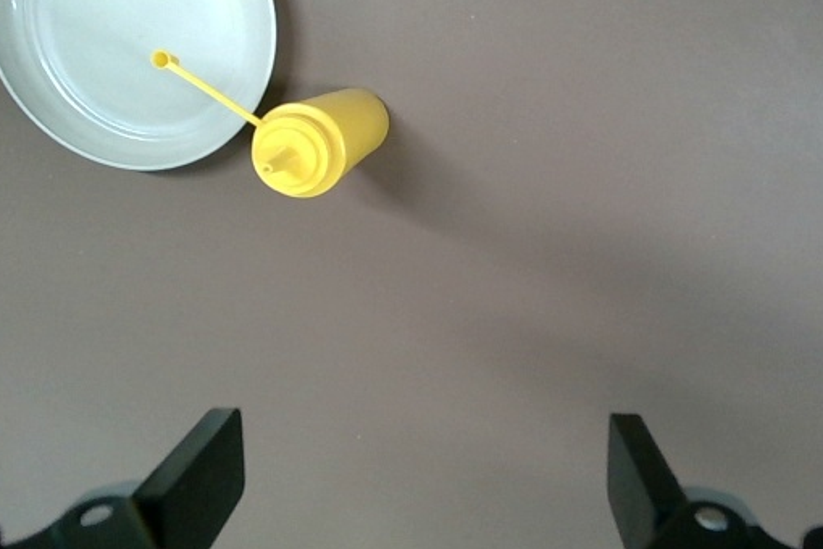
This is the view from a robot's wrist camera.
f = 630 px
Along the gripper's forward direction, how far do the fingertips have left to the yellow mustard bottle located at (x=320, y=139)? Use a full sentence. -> Only counting the approach direction, the yellow mustard bottle located at (x=320, y=139) is forward of the fingertip plane by 151 mm.
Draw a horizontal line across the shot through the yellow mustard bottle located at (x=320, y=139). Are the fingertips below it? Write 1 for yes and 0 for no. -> 1.
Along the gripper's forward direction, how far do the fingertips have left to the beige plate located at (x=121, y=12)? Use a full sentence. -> In the gripper's forward direction, the gap from the tips to the beige plate located at (x=121, y=12) measures 287 mm.
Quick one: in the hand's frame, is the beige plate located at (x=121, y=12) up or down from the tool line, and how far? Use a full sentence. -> The up/down offset of the beige plate located at (x=121, y=12) from the tool axis, in the gripper's frame, is 158 mm up.
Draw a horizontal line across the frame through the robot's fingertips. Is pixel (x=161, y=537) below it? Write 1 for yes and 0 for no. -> 1.
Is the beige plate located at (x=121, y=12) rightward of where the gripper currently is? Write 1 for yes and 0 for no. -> 0
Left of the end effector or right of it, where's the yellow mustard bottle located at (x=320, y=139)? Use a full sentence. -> To center on the yellow mustard bottle located at (x=320, y=139), the arm must translate left.
